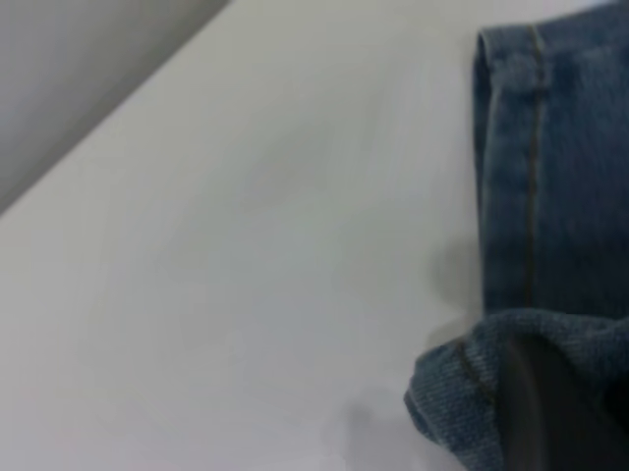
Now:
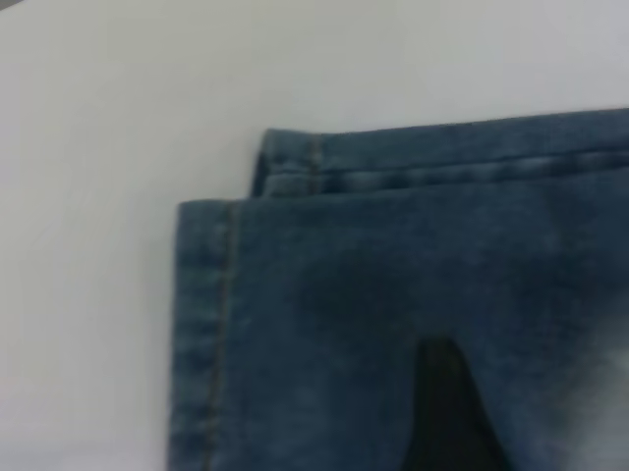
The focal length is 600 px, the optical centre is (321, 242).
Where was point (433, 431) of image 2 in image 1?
on the gripper
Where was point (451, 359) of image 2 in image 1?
on the gripper
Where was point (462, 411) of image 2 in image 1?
on the gripper
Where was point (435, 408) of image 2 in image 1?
on the gripper
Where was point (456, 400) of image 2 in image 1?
on the gripper
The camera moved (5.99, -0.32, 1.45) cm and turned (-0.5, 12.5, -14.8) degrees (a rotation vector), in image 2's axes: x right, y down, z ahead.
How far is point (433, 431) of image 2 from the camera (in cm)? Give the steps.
Match in image 1: it moves with the camera, so can't triangulate
Depth by eye: about 9.0 cm
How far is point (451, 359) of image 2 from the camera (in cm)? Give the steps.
Match in image 1: it moves with the camera, so can't triangulate
Depth by eye: about 11.4 cm
